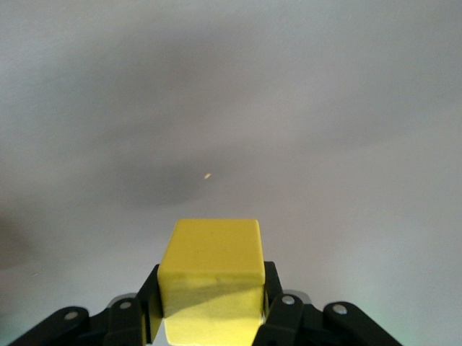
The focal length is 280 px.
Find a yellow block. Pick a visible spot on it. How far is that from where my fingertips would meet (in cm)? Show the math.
Where the fingertips would meet: pixel (214, 275), depth ≈ 16.4 cm
Yellow block: pixel (211, 274), depth ≈ 12.7 cm
Forward = object depth - fingertip depth = 12.7 - 16.4 = -3.7 cm
Right of the fingertips ≈ 0.1 cm
Down from the fingertips ≈ -1.4 cm
Total distance = sqrt(forward^2 + right^2 + down^2) = sqrt((-3.7)^2 + 0.1^2 + (-1.4)^2) = 4.0 cm
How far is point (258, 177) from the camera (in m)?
0.329
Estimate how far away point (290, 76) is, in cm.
27.0
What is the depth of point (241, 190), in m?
0.338
